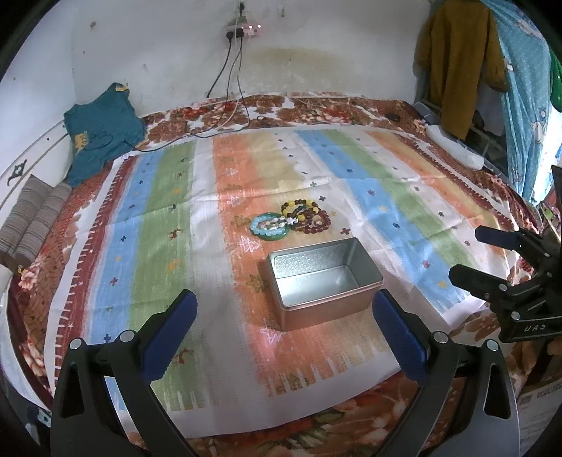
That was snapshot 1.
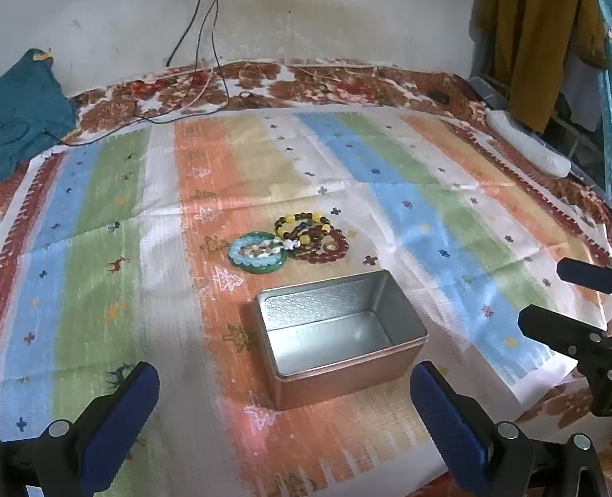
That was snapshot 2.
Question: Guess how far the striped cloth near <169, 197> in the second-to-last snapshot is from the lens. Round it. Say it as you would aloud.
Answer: Forty-seven centimetres.

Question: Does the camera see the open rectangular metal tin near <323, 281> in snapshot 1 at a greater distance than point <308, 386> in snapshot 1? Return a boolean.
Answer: True

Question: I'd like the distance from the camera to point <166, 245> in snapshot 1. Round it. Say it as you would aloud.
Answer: Thirty-seven centimetres.

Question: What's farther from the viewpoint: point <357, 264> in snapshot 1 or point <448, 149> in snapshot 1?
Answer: Point <448, 149> in snapshot 1.

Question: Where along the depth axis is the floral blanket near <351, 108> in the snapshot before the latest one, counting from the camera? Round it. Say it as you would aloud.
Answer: Ninety-eight centimetres.

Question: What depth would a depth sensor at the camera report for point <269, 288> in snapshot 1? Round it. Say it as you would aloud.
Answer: Thirty-two centimetres.

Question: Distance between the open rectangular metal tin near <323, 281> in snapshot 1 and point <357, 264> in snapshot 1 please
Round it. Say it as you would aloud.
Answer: Six centimetres.

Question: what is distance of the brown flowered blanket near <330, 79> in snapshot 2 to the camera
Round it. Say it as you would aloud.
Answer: Ninety-seven centimetres.

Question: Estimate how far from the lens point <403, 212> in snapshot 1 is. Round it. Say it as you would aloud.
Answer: Forty-eight centimetres.

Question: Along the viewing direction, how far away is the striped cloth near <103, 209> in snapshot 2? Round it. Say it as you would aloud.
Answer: Forty-three centimetres.

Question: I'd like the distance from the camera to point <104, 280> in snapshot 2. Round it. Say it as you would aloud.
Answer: Thirty-three centimetres.

